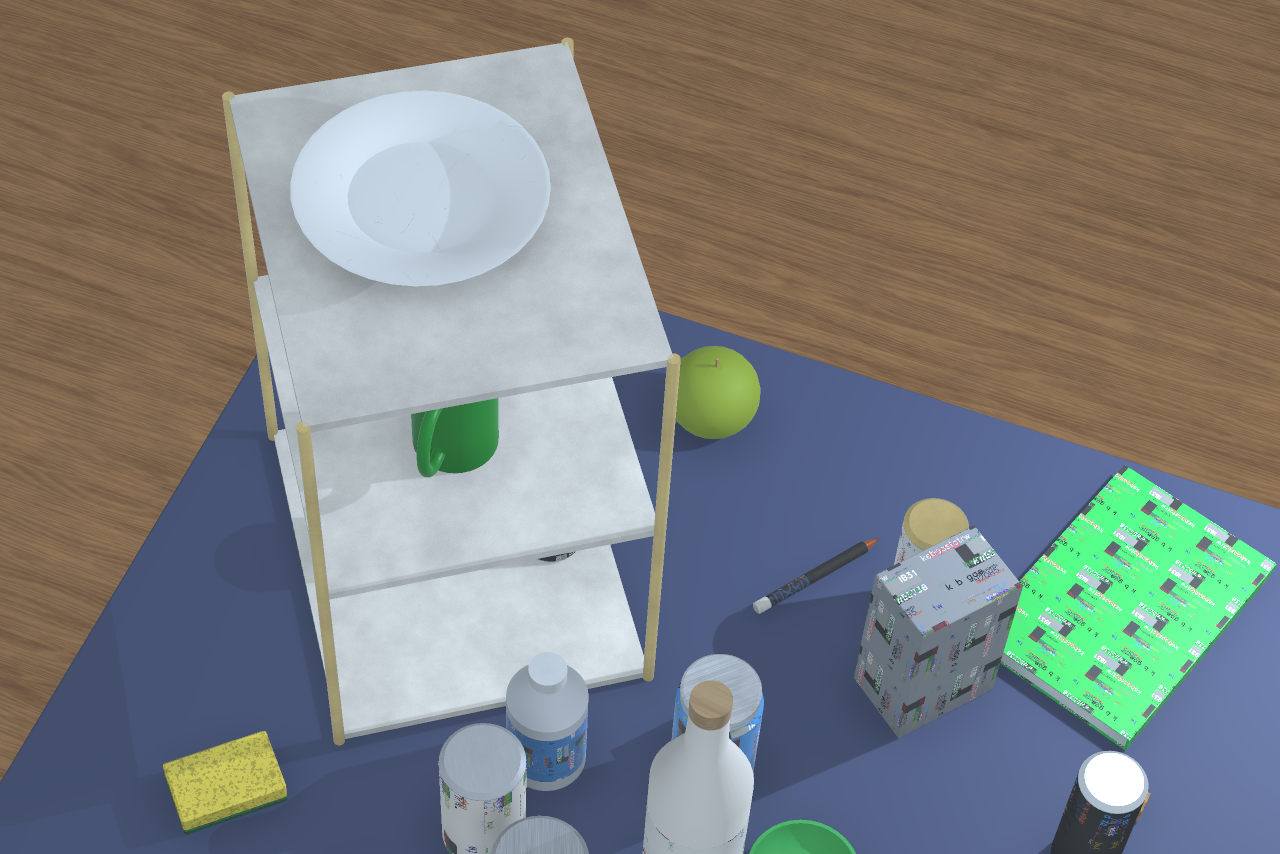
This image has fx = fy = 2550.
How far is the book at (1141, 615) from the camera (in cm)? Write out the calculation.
Physical span ≈ 15.8 cm
Edge pixels: (1053, 543), (1197, 662)
Span in the image = √((1197 − 1053)² + (662 − 543)²) = 187 px
Distance = focal length × physical span / span in the image = 2550 × 15.8 / 187 = 215.5 cm
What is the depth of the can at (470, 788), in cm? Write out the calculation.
Physical span ≈ 6.4 cm
Edge pixels: (440, 788), (525, 788)
Span in the image = 525 − 440 = 85 px
Distance = focal length × physical span / span in the image = 2550 × 6.4 / 85 = 192.0 cm
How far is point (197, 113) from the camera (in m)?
3.45
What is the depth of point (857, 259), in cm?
334.5
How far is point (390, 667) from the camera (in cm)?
209.5
